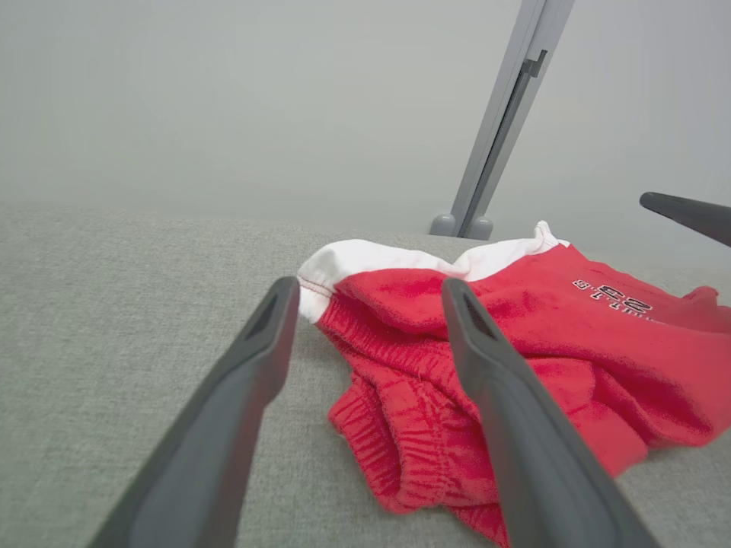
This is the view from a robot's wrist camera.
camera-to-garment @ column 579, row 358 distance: 20 centimetres.
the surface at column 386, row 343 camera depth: 19 centimetres.
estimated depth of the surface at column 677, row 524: 16 centimetres.
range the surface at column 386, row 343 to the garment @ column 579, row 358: 10 centimetres.
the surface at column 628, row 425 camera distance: 18 centimetres.
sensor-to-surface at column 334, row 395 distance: 19 centimetres.
